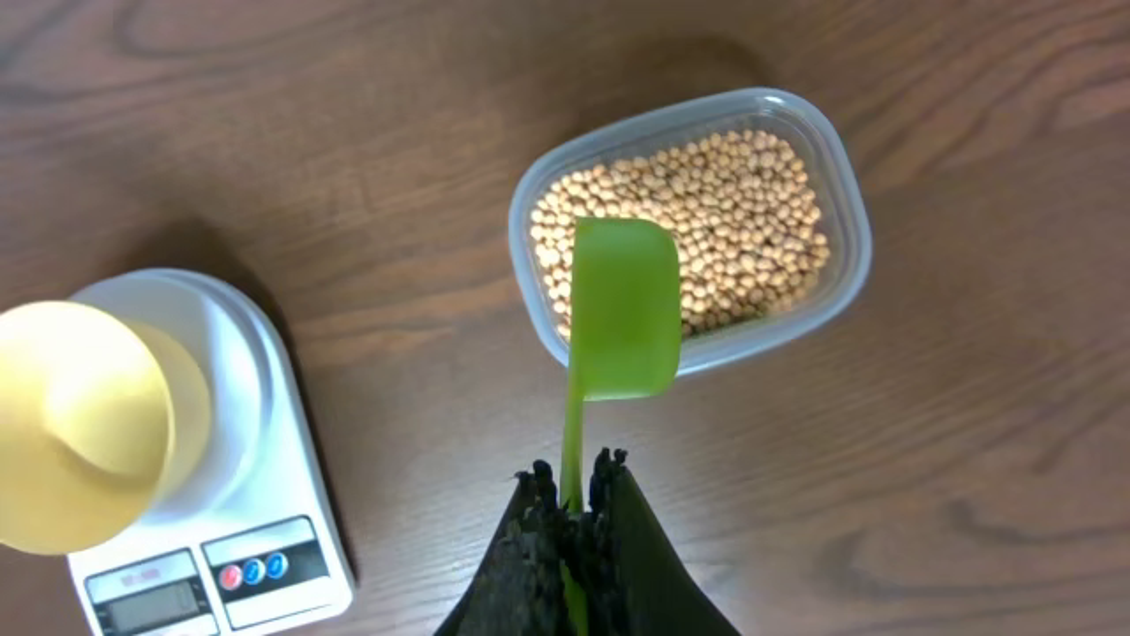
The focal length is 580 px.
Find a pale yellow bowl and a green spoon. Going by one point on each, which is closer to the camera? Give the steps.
Pale yellow bowl: at (103, 389), depth ≈ 30.8 cm
Green spoon: at (648, 329), depth ≈ 11.0 cm
Depths: 11.0 < 30.8
Answer: green spoon
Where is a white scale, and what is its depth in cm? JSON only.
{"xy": [225, 564], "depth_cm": 32.5}
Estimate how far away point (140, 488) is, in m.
0.30
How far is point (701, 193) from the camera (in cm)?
29.1
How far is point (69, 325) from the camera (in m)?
0.28
